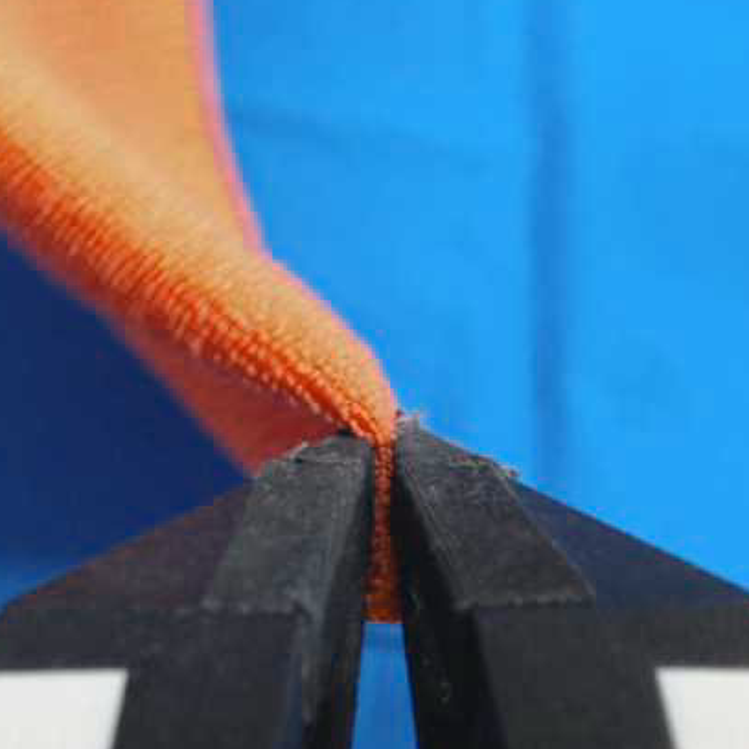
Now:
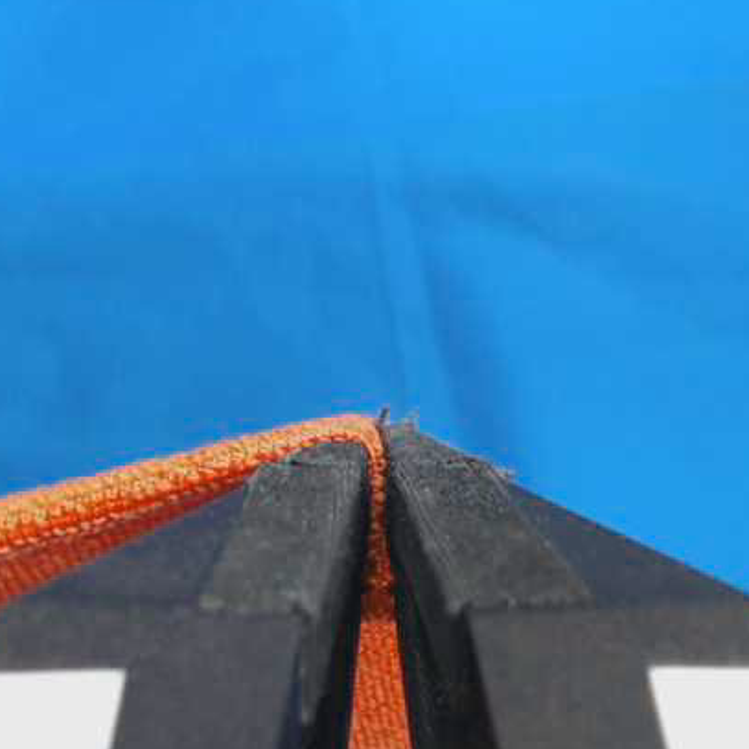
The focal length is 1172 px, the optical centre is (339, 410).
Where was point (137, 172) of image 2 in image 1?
out of view
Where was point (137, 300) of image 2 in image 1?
out of view
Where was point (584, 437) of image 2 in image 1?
[664, 28]
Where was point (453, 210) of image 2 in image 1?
out of view
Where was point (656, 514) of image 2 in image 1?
[705, 101]
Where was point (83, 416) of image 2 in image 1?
out of view
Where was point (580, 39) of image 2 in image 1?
out of view
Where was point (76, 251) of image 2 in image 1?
out of view
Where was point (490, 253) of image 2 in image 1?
out of view
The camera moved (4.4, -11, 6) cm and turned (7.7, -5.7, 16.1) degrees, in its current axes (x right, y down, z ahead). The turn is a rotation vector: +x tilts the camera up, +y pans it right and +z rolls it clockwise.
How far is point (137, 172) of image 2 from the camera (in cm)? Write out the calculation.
Same point in image 1: out of view, so can't triangulate
Depth by eye ≈ 37.4 cm
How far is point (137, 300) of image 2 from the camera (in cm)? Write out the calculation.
Same point in image 1: out of view, so can't triangulate
Depth by eye ≈ 35.2 cm
